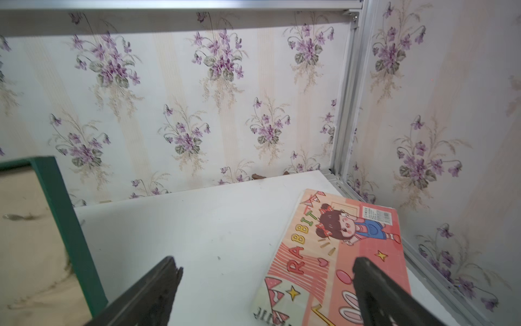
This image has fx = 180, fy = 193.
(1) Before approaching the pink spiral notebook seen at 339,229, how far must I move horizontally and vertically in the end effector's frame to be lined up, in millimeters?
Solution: In the tool frame, pointing the fingers straight at the pink spiral notebook seen at 339,229 calls for a shift of 145 mm to the right and 174 mm down.
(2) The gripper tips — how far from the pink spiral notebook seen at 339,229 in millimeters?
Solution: About 300 mm from the pink spiral notebook seen at 339,229.
